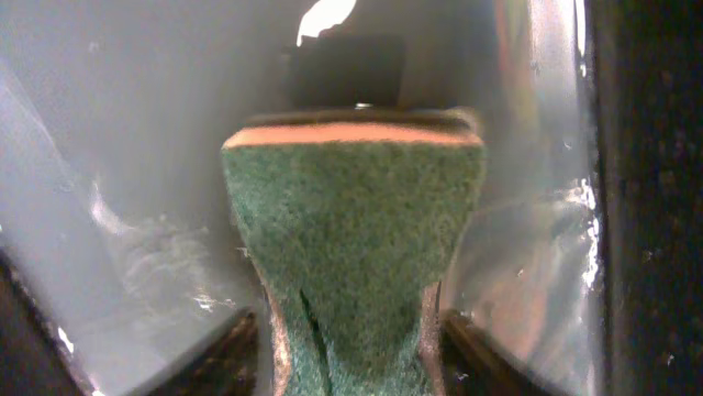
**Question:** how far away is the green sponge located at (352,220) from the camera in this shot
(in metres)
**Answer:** Looks like 0.073 m.

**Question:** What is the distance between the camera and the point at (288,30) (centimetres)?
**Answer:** Depth: 8.5 cm.

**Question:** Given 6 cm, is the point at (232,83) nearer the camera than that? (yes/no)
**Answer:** No

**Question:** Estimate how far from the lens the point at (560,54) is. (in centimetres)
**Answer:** The point at (560,54) sits about 8.5 cm away.

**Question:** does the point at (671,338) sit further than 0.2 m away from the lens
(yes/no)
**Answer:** No

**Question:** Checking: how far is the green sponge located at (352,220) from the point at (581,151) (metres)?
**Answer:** Best guess: 0.065 m.

